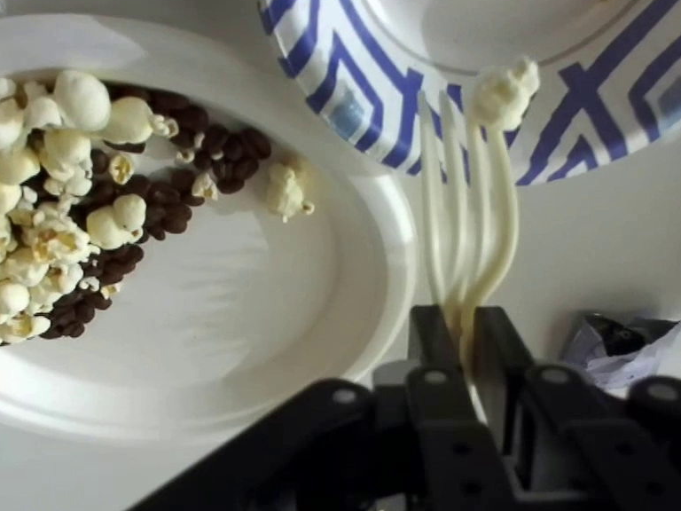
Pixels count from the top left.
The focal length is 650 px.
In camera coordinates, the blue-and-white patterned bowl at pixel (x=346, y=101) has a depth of 18.5 cm.
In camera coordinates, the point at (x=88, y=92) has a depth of 18.9 cm.
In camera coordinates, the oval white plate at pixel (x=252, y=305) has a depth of 29.1 cm.
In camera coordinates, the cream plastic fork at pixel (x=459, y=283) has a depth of 16.7 cm.
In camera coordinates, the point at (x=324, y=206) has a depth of 25.3 cm.
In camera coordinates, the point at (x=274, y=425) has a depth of 11.1 cm.
